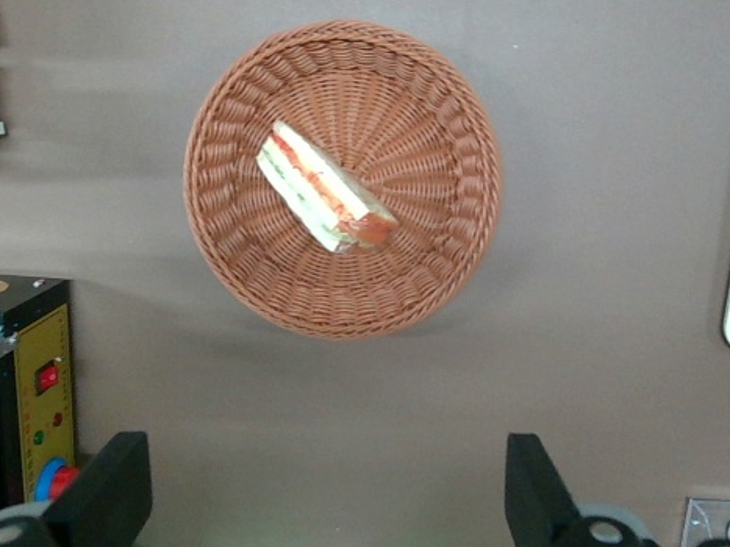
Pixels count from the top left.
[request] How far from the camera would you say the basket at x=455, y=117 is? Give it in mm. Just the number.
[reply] 557
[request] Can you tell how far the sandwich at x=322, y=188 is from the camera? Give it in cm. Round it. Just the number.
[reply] 51
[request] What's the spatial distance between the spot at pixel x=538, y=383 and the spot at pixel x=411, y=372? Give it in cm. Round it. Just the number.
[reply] 14
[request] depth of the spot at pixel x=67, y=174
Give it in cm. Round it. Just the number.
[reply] 61
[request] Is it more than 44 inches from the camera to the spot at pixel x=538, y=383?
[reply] no
